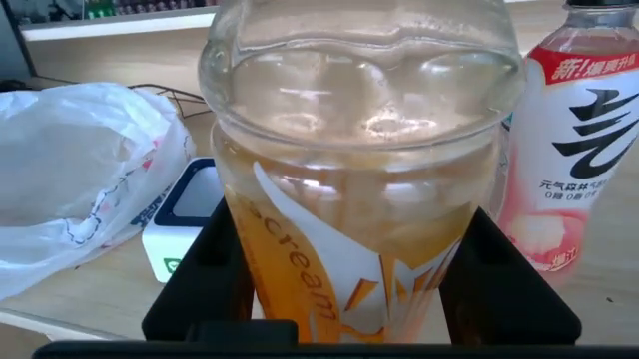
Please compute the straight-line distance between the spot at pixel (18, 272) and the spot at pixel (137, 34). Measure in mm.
~576 mm
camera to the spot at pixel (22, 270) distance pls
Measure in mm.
~274 mm
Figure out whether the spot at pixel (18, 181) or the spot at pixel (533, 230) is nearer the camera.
The spot at pixel (533, 230)
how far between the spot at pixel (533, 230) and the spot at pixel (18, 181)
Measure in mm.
~592 mm
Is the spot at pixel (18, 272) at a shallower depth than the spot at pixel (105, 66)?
Yes
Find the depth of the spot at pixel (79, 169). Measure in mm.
~478 mm
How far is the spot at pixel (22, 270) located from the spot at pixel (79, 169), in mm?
~248 mm
